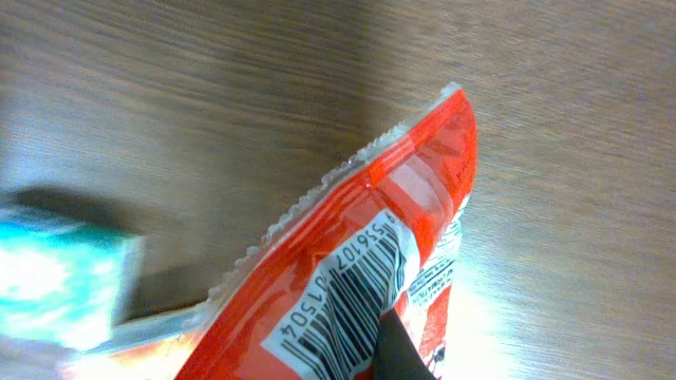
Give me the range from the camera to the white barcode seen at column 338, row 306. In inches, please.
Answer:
~2.9in
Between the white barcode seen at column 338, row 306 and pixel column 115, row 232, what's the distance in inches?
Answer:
~6.1in
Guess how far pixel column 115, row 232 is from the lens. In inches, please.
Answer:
~7.0in
